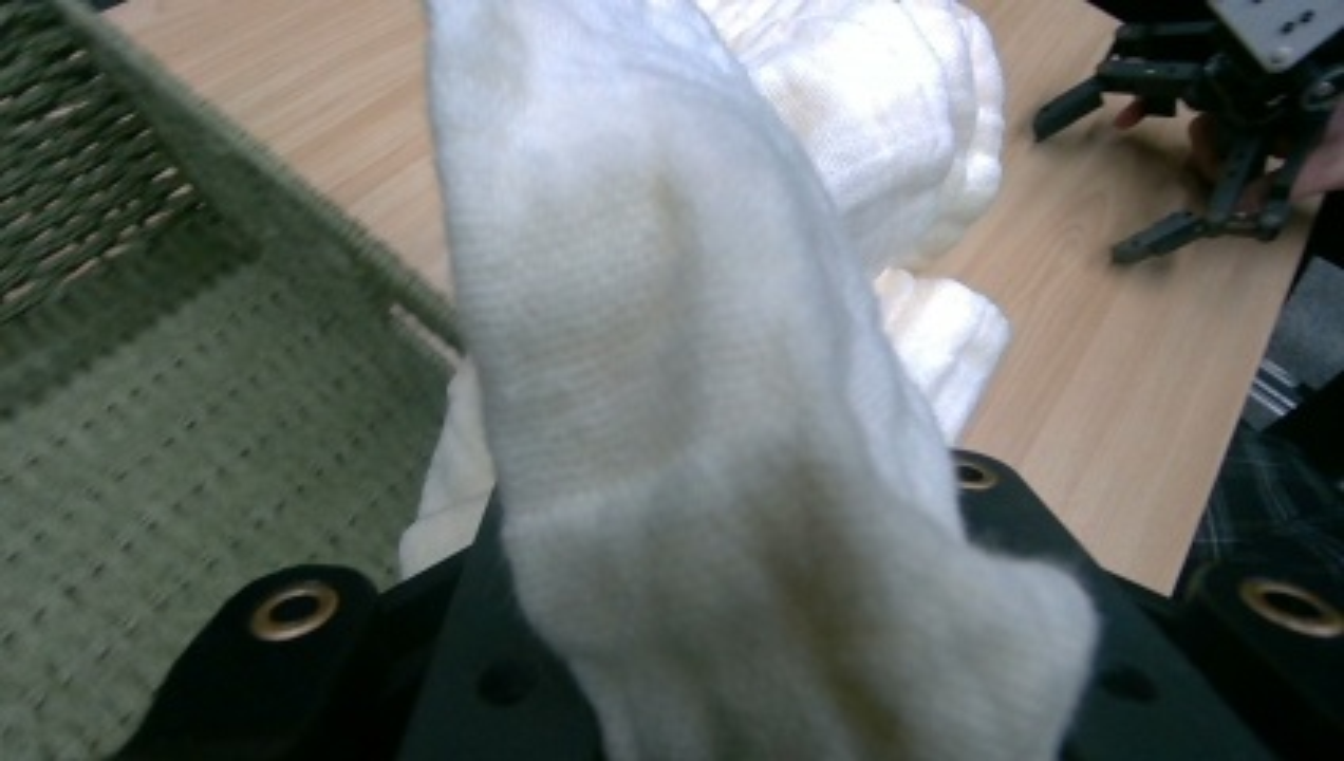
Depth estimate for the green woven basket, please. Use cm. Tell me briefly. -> Depth: 28.2 centimeters.
